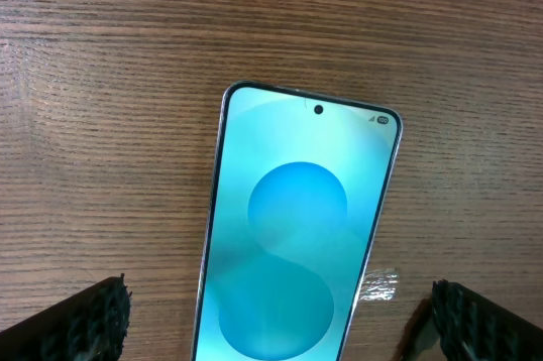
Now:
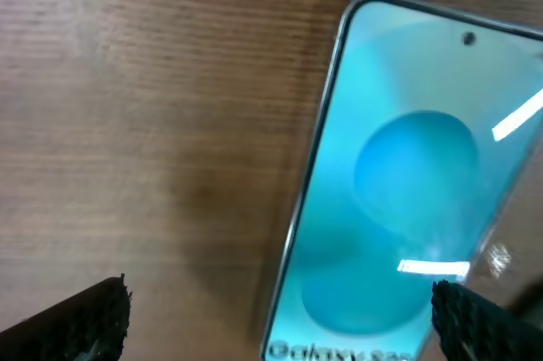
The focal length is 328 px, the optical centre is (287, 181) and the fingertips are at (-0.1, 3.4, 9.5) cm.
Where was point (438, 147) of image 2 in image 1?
[313, 188]
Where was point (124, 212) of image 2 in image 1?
[57, 256]
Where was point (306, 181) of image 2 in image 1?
[211, 217]
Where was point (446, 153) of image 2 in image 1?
[320, 192]
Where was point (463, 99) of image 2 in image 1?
[324, 152]
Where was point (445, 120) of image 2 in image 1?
[314, 168]
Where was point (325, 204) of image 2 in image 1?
[228, 238]
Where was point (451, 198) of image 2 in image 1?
[331, 227]
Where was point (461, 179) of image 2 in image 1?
[336, 212]
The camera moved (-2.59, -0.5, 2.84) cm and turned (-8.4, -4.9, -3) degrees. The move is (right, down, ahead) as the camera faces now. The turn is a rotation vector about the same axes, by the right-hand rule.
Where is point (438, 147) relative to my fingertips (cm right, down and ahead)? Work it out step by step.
Same point in image 1: (313, 188)
Lens distortion: small
Corrected for the turn = (313, 188) rotated by (8.4, 4.9, 3) degrees = (343, 142)
Disparity in x = 343 - 438 = -95 px
Pixels from centre = 343 - 287 = 56 px
Depth = (focal length * move right - pixels from centre * move ahead) / disparity = (328 * (-2.59) - 56 * 2.84) / (-95) = (-849.52 - 159.04) / (-95) = -1008.56 / (-95) = 10.6 cm
Right of the camera = (x - centre x) * depth / focal length = (438 - 287) * 10.6 / 328 = 4.9 cm
Down from the camera = (y - centre y) * depth / focal length = (147 - 181) * 10.6 / 328 = -1.1 cm
Offset = (right, down, depth) - fingertips = (4.9, -1.1, 10.6) - (-0.1, 3.4, 9.5) = (5.0, -4.5, 1.1) cm
Would closing now pinch that exact spot? no
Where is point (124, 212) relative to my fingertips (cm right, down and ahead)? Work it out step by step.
Same point in image 1: (57, 256)
Lens distortion: small, but the shift is too small to rely on once the turn is undone
Depth by eye ~ 11.4 cm
Right of the camera = (x - centre x) * depth / focal length = (124 - 287) * 11.4 / 328 = -5.7 cm
Down from the camera = (y - centre y) * depth / focal length = (212 - 181) * 11.4 / 328 = 1.1 cm
Offset = (right, down, depth) - fingertips = (-5.7, 1.1, 11.4) - (-0.1, 3.4, 9.5) = (-5.6, -2.3, 1.9) cm
Would closing now pinch that exact spot? no
